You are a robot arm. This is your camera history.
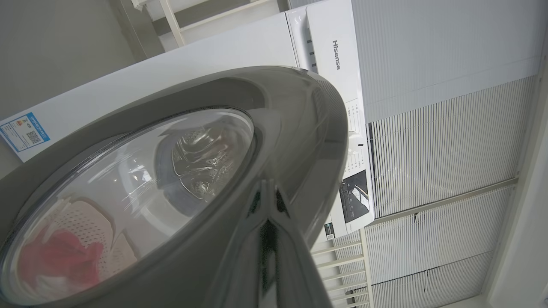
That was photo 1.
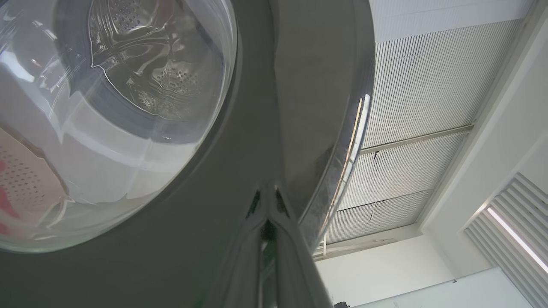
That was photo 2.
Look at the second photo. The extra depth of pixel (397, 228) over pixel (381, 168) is 0.60 m.
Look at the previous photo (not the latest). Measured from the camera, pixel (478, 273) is 2.01 m away.
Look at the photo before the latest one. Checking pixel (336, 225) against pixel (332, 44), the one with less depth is pixel (332, 44).
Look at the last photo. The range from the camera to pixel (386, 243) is 2.44 m.
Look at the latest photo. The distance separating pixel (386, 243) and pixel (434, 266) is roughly 0.49 m.
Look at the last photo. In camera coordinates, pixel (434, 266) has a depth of 2.16 m.
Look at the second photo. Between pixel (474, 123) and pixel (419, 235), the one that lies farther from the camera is pixel (419, 235).
